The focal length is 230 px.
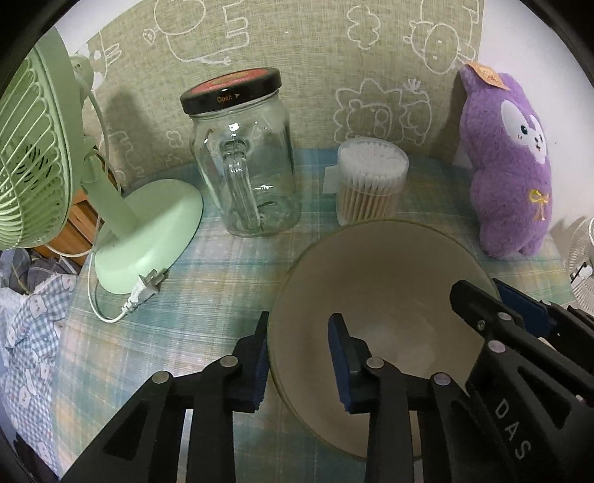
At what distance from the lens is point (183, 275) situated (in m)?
0.20

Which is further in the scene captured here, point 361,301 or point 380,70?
point 380,70

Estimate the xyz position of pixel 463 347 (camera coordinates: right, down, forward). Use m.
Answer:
(0.104, 0.056, 0.109)

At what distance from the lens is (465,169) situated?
9.77 inches

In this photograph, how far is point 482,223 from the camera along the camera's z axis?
0.602 ft

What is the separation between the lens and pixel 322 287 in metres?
0.13

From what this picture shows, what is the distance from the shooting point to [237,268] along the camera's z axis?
197mm

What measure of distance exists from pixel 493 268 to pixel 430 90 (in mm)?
212

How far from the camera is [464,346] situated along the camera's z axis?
0.355 ft

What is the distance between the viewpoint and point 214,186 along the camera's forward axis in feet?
0.51

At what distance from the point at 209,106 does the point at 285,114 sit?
5.5 centimetres

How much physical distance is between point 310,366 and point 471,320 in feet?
0.29

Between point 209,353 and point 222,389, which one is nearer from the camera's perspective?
point 222,389

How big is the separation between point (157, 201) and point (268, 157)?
0.18 meters

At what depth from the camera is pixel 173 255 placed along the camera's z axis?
0.673 ft

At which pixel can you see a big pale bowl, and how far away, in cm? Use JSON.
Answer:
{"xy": [375, 316], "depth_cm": 14.3}

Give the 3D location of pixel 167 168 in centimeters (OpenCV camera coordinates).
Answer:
(-20.6, -14.1, 29.5)

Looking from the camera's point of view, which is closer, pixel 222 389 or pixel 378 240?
pixel 222 389

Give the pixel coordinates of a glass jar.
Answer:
(245,164)
